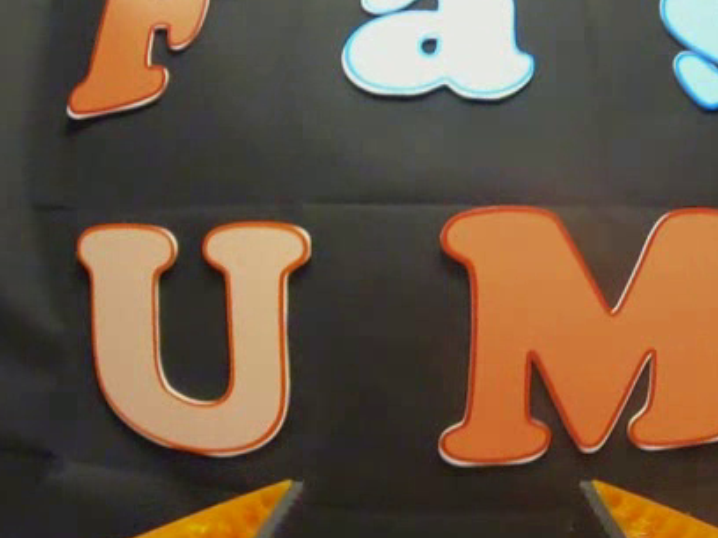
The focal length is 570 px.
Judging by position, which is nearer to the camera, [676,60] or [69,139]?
[676,60]

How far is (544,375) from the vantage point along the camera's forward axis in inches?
23.96

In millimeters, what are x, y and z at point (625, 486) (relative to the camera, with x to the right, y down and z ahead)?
(318, 318, 599)

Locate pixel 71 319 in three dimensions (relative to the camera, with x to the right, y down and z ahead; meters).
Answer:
(-0.396, 0.084, 0.700)

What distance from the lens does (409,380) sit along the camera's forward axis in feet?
2.077

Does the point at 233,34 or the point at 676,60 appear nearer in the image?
the point at 676,60

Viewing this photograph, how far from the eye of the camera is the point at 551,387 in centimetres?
60.7

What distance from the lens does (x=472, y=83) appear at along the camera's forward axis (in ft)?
2.078

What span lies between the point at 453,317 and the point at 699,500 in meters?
0.441

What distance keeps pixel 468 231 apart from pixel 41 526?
80.7 cm

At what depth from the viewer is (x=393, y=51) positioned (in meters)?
0.650

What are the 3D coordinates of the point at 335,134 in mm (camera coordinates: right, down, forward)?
(-31, -182, 656)

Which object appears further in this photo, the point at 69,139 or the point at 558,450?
the point at 69,139

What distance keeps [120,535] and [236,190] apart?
1.897 ft

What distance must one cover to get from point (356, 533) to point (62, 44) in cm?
90.3

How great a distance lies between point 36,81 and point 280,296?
0.565 meters

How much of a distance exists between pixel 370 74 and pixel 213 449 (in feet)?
1.843

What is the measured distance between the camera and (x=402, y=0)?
2.150ft

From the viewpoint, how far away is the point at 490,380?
2.028 ft

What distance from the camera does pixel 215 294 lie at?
0.668m

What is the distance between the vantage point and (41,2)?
2.502ft
